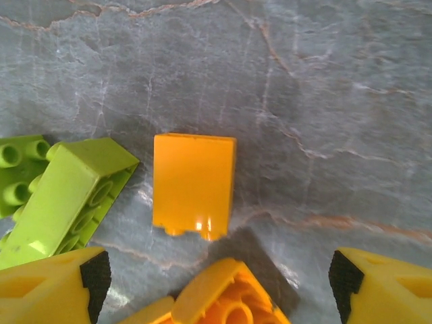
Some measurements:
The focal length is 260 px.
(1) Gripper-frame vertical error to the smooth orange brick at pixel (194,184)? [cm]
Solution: Up by 1.8 cm
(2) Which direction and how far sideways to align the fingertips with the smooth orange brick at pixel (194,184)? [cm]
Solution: Left by 1.0 cm
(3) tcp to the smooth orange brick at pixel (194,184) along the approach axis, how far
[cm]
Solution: 2.0 cm
